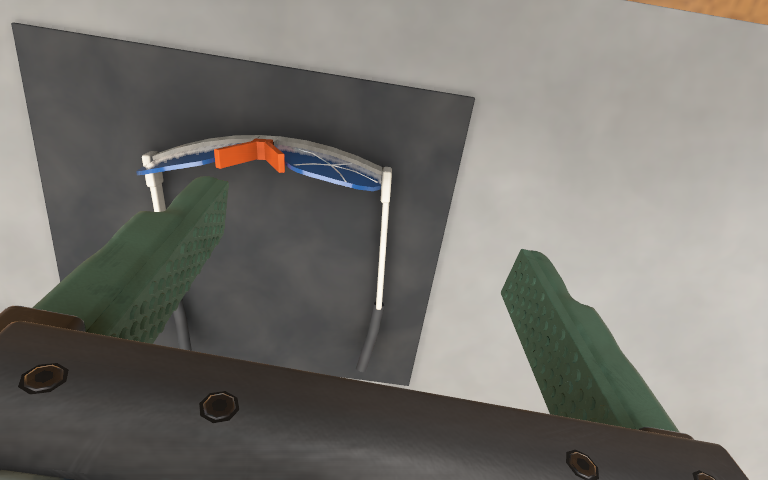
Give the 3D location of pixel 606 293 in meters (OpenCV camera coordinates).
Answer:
(0.156, 0.037, 0.310)

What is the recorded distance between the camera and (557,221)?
0.943 ft

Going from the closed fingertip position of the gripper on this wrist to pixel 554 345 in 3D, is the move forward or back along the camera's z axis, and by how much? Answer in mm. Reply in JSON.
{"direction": "back", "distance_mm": 33}

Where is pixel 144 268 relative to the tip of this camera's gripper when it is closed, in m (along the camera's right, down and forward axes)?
(-0.048, 0.006, -0.058)

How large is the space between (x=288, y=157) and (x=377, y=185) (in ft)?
0.17

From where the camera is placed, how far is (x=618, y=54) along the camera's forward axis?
0.802ft

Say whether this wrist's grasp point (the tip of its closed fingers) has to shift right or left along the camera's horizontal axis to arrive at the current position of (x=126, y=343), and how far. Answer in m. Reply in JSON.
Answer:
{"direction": "left", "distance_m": 0.032}

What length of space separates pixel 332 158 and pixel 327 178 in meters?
0.03

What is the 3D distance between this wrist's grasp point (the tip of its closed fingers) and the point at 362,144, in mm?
128

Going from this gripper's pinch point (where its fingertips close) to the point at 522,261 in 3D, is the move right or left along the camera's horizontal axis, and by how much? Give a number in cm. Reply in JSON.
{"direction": "right", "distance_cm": 5.1}

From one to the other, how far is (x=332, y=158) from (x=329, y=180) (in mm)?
34

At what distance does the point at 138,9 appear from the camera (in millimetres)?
240

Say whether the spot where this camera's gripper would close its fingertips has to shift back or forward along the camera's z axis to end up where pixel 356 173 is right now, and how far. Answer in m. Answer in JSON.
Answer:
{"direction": "forward", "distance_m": 0.095}

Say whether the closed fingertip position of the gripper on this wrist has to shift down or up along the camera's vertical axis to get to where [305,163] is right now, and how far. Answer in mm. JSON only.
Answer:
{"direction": "up", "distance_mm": 41}

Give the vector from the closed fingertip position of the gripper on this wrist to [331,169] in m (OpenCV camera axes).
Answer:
(-0.025, -0.038, 0.086)

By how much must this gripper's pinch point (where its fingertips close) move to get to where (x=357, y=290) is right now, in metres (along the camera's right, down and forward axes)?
(-0.015, 0.035, 0.157)

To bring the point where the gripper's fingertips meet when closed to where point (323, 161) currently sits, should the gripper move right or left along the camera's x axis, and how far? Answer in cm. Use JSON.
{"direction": "left", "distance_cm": 3.0}

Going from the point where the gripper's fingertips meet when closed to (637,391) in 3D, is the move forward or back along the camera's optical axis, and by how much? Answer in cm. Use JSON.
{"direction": "back", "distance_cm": 5.2}

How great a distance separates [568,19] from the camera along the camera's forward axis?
0.24 metres

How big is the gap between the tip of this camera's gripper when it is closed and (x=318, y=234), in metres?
0.14
